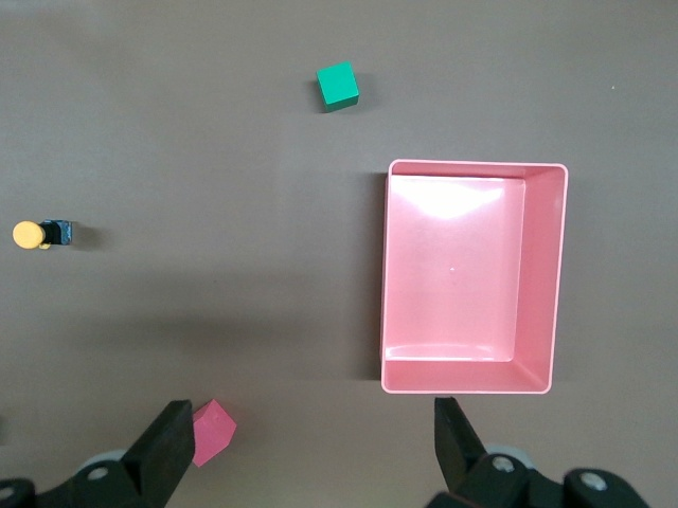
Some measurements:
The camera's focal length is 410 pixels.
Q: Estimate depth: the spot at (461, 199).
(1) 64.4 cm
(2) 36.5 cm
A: (1)
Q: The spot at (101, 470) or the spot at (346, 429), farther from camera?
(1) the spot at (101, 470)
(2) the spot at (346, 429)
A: (2)
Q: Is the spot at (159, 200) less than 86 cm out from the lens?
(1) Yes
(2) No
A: (1)
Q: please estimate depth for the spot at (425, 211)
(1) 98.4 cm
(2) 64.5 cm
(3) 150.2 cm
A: (2)
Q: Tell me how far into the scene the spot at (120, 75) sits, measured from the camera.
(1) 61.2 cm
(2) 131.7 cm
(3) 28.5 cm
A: (1)
